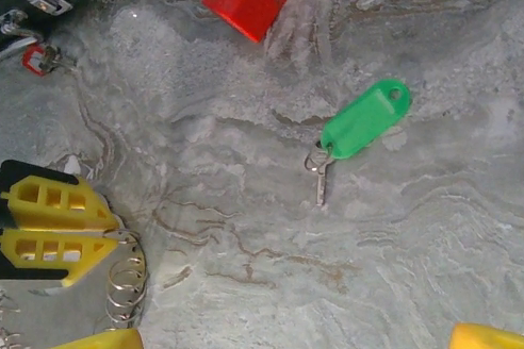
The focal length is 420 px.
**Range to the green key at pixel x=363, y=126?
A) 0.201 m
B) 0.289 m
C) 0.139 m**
A)

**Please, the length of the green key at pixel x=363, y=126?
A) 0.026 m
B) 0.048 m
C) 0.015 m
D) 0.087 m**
B)

